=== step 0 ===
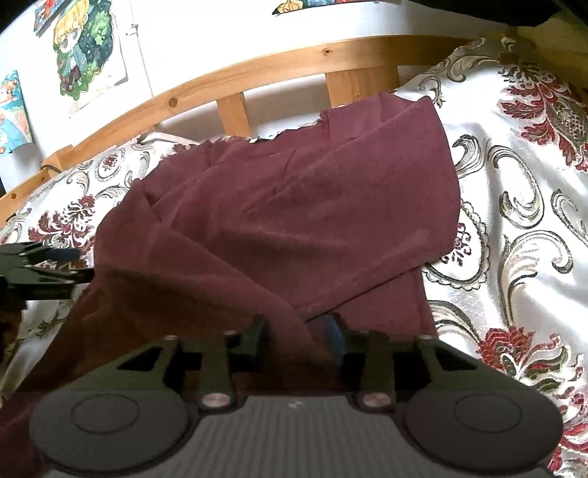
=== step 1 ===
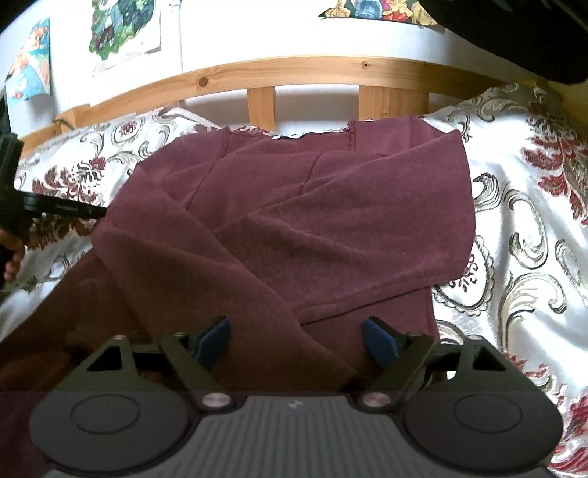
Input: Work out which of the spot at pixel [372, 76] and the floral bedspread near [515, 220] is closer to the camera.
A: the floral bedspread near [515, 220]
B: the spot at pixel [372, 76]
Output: A
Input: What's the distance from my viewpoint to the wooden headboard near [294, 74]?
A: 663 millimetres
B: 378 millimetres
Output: B
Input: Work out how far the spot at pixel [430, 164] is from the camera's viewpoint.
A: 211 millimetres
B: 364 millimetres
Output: A
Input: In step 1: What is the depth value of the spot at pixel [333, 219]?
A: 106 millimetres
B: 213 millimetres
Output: B
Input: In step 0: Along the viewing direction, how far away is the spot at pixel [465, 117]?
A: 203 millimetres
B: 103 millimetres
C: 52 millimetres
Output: A
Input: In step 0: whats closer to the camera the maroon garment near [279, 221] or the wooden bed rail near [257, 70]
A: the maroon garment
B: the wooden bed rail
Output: A
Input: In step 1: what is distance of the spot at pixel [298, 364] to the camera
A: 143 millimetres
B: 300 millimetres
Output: A
